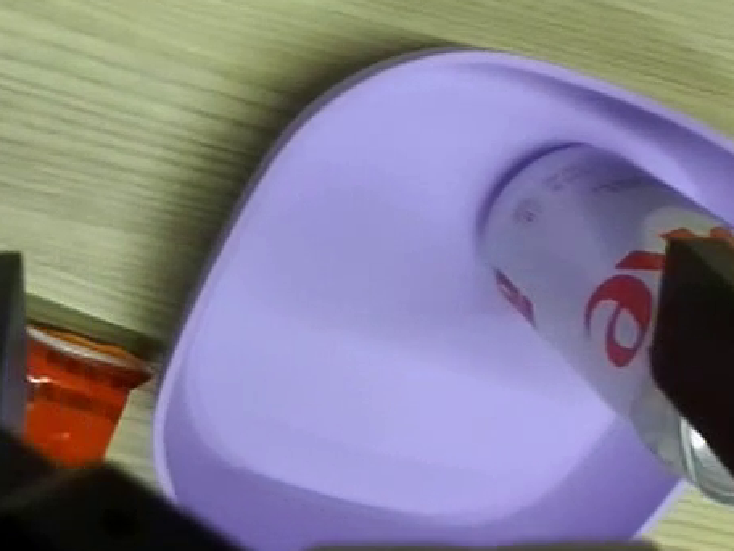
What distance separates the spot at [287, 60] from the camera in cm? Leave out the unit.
33.7
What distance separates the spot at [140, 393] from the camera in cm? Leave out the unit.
37.5
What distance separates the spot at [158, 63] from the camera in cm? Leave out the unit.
32.4
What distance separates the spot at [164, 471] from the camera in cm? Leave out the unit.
35.5
